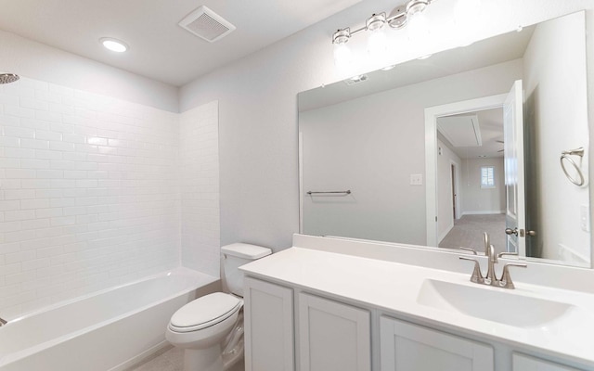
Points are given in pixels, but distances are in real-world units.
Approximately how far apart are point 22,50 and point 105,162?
3.10 feet

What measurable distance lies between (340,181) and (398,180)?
0.39m

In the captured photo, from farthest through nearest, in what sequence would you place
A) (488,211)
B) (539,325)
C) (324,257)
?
(324,257) → (488,211) → (539,325)

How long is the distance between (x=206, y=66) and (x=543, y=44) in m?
2.38

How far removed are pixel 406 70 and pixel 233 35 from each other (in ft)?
4.22

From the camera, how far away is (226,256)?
6.85 ft

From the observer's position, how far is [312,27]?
176cm

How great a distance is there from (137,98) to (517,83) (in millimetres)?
2984

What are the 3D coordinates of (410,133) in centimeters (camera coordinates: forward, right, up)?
(146, 67, 31)

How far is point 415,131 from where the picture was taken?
4.76ft

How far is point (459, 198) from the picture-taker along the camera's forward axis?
4.62ft

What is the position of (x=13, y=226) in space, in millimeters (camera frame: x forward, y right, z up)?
(1798, -2063, -300)

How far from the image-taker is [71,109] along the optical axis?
207cm

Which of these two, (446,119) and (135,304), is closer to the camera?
(446,119)

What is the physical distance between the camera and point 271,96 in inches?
79.3

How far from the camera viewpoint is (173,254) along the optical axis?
2.74 meters

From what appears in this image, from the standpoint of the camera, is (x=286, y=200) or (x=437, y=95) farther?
(x=286, y=200)

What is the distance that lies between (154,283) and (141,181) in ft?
3.41

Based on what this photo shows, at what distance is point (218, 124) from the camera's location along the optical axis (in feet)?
7.94

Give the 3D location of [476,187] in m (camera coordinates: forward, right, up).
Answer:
(1.36, 0.99, -0.01)

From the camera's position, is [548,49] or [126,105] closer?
[548,49]

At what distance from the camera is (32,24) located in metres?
1.69

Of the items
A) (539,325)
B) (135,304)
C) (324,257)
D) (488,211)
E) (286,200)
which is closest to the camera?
(539,325)
